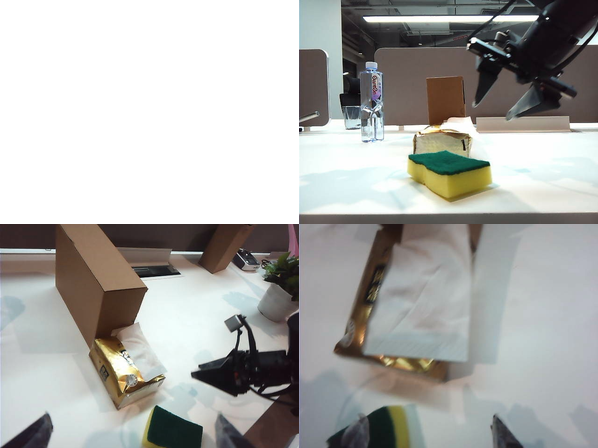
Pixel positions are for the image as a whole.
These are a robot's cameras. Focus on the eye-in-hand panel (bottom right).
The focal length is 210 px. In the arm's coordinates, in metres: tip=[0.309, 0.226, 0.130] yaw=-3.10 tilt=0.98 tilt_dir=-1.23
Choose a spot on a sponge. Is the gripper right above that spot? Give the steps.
Sponge: at (387, 429)
Going straight down, the gripper lands at: (488, 418)
Offset right in the image ≈ -0.081 m
Offset up in the image ≈ -0.011 m
Image right, in the arm's axes = (cos(yaw), sin(yaw)) = (cos(-3.10), sin(-3.10)) = (-0.999, -0.042)
Image up, in the arm's axes = (-sin(yaw), cos(yaw)) = (0.042, -0.999)
Move = offset right × image right + offset up × image up = -0.081 × (-0.999, -0.042) + (-0.011) × (0.042, -0.999) = (0.080, 0.014) m
New position = tip + move = (0.309, 0.226) + (0.080, 0.014) = (0.389, 0.240) m
Distance to move = √(0.080² + 0.014²) = 0.081 m
Lined up (within 0.02 m)? 0.081 ≥ 0.02, so no
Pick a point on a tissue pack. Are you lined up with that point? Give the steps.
Tissue pack: at (421, 298)
Going straight down, the gripper lands at: (488, 418)
Offset right in the image ≈ -0.035 m
Offset up in the image ≈ 0.090 m
Image right, in the arm's axes = (cos(yaw), sin(yaw)) = (cos(-3.10), sin(-3.10)) = (-0.999, -0.042)
Image up, in the arm's axes = (-sin(yaw), cos(yaw)) = (0.042, -0.999)
Move = offset right × image right + offset up × image up = -0.035 × (-0.999, -0.042) + 0.090 × (0.042, -0.999) = (0.039, -0.088) m
New position = tip + move = (0.309, 0.226) + (0.039, -0.088) = (0.348, 0.138) m
Distance to move = √(0.039² + (-0.088)²) = 0.096 m
Lined up (within 0.02 m)? 0.096 ≥ 0.02, so no
